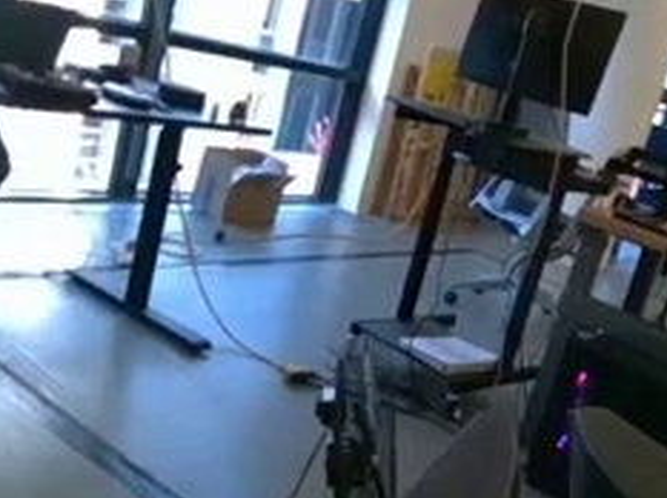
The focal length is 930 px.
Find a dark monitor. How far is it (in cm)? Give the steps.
Pixel: (516, 64)
Edges: (464, 42), (603, 76)
Size in pixels = sqrt((603 - 464)**2 + (76 - 42)**2) = 143 px
Real size ~ 52.1 cm
Depth = focal length * real size / size in pixels = 930 * 52.1 / 143 = 338.8 cm
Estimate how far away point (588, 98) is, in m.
3.16
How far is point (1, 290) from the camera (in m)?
3.17
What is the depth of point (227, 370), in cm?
305.1
